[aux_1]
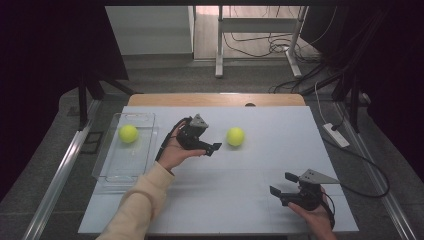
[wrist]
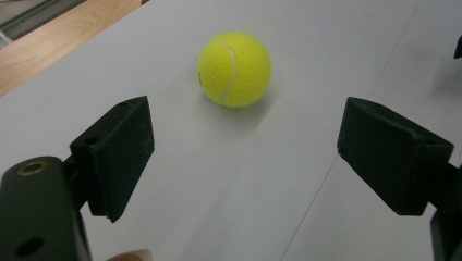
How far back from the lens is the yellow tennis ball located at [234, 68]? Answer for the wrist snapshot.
18.8 cm
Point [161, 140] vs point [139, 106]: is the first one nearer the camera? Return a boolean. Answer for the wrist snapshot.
False
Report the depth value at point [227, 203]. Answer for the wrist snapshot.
18.9 cm
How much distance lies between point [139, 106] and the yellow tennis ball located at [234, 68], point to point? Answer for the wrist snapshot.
11.1 cm
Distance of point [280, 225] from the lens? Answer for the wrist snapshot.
18.3 cm
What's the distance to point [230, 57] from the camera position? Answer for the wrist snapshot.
18.8 cm
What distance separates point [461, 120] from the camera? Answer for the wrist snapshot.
23.9 cm
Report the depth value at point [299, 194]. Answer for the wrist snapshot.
19.5 cm
